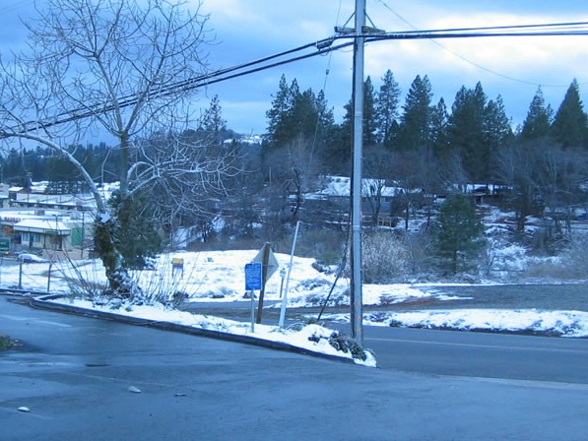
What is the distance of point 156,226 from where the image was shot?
75.4 feet

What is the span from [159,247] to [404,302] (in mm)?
13159

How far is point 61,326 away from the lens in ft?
54.9

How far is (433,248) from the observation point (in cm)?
4956

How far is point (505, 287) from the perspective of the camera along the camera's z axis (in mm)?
38250

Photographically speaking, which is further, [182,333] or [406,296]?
[406,296]

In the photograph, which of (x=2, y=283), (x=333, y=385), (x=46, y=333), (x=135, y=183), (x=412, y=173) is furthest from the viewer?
(x=412, y=173)

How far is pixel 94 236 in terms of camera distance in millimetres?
20479

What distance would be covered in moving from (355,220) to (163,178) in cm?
640

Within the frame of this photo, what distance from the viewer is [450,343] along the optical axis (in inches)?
837

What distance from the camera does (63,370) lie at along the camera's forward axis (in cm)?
1144

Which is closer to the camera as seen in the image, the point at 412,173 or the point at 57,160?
the point at 57,160

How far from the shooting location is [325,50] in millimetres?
17021

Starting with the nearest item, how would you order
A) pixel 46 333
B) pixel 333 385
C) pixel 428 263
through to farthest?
1. pixel 333 385
2. pixel 46 333
3. pixel 428 263

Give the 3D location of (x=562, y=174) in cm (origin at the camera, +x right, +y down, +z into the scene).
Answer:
(2485, -421, 7412)

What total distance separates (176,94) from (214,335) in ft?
23.6

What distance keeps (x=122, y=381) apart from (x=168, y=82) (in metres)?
11.6

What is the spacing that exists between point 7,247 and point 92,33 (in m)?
10.3

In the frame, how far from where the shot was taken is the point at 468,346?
2056 centimetres

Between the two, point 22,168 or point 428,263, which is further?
point 428,263

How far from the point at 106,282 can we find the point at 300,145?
50.0m

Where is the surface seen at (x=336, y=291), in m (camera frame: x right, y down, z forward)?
(2.03, 3.44, 37.81)

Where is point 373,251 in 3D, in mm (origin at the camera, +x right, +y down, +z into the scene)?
(4684, 1831, 46411)
